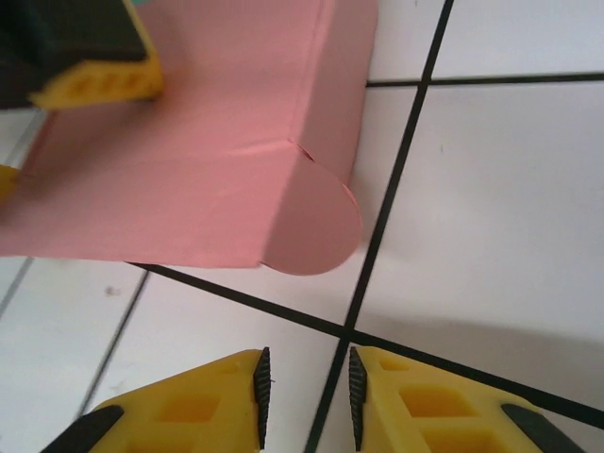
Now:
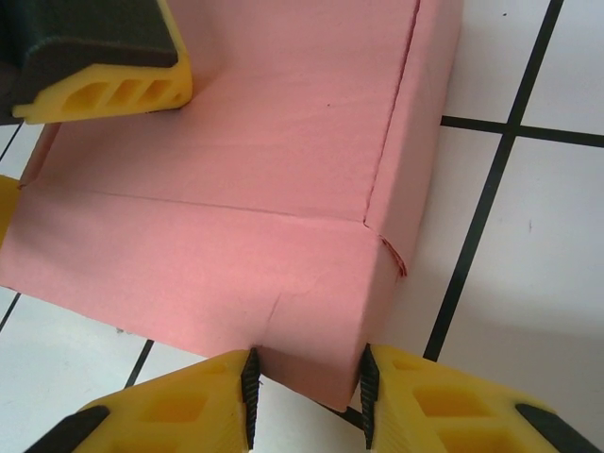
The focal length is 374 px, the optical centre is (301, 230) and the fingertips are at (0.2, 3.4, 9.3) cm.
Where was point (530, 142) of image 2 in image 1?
[440, 90]
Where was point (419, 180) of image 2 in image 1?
[346, 122]
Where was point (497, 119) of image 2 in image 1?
[413, 77]
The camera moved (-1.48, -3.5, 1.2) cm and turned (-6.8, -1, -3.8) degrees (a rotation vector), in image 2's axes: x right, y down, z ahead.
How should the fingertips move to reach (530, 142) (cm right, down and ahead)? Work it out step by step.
Same point in image 1: (440, 90)
Lens distortion: small
Corrected for the turn = (440, 90) rotated by (6.8, 1, 3.8) degrees = (466, 46)
Parallax in y = 46 - 142 = -96 px
Pixels from centre = 46 - 230 = -184 px
Depth = (focal length × move down - pixels from centre × move ahead) / parallax = (374 × (-3.5) - (-184) × 1.2) / (-96) = (-1309 - (-220.8)) / (-96) = -1088.2 / (-96) = 11.3 cm
Right of the camera = (x - centre x) × depth / focal length = (530 - 301) × 11.3 / 374 = 6.9 cm
Down from the camera = (y - centre y) × depth / focal length = (142 - 230) × 11.3 / 374 = -2.7 cm
Offset = (right, down, depth) - fingertips = (6.9, -2.7, 11.3) - (0.2, 3.4, 9.3) = (6.7, -6.1, 2.0) cm
Between the fingers? no
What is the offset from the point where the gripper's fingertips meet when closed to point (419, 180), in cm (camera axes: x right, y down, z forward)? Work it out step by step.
Same point in image 1: (346, 122)
Lens distortion: small
Corrected for the turn = (346, 122) rotated by (6.8, 1, 3.8) degrees = (364, 75)
Parallax in y = 75 - 180 = -105 px
Pixels from centre = 75 - 230 = -155 px
Depth = (focal length × move down - pixels from centre × move ahead) / parallax = (374 × (-3.5) - (-155) × 1.2) / (-105) = (-1309 - (-186)) / (-105) = -1123 / (-105) = 10.7 cm
Right of the camera = (x - centre x) × depth / focal length = (419 - 301) × 10.7 / 374 = 3.4 cm
Down from the camera = (y - centre y) × depth / focal length = (180 - 230) × 10.7 / 374 = -1.4 cm
Offset = (right, down, depth) - fingertips = (3.4, -1.4, 10.7) - (0.2, 3.4, 9.3) = (3.2, -4.8, 1.4) cm
Between the fingers? no
